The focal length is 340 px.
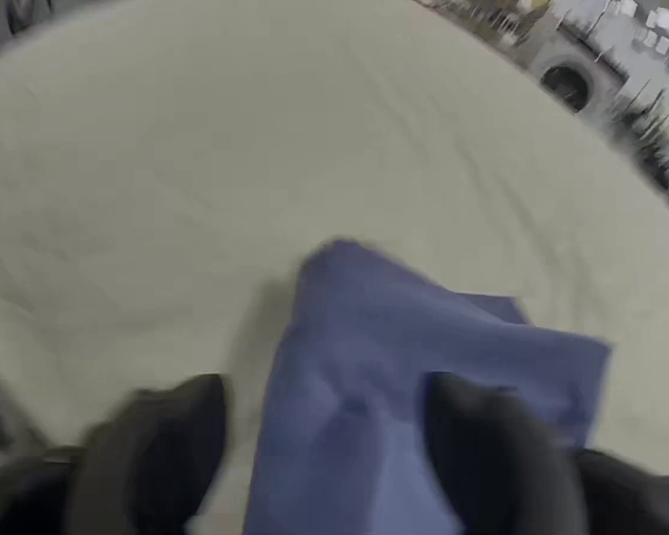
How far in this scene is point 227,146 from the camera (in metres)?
0.246

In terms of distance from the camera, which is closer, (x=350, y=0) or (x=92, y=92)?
(x=92, y=92)

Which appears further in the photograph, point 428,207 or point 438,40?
point 438,40

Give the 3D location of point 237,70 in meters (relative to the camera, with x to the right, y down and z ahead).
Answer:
(-0.101, -0.202, 0.300)

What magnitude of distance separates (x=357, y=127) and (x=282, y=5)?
0.327 m

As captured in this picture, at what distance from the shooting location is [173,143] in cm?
22.9

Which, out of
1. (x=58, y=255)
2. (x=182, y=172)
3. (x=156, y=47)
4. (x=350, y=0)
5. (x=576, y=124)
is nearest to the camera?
(x=58, y=255)

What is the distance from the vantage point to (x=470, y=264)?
0.275 metres

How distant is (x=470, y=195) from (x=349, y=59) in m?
0.247

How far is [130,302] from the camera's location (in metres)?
0.169

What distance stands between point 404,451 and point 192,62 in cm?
38.2

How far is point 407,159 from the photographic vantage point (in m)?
0.319

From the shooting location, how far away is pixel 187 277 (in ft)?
0.619

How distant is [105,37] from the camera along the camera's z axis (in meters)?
0.258

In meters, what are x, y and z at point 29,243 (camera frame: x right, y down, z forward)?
(-0.191, -0.009, 0.154)

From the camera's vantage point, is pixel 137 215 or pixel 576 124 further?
pixel 576 124

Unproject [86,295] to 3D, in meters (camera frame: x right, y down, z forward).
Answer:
(-0.140, 0.020, 0.159)

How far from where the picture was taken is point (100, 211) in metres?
0.184

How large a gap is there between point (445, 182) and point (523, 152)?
0.757ft

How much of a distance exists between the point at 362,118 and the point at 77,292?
0.300m

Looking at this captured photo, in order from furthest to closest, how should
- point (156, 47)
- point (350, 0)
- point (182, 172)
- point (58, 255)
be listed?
point (350, 0) → point (156, 47) → point (182, 172) → point (58, 255)

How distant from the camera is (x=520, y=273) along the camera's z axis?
0.295 metres

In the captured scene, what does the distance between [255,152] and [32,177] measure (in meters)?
0.177
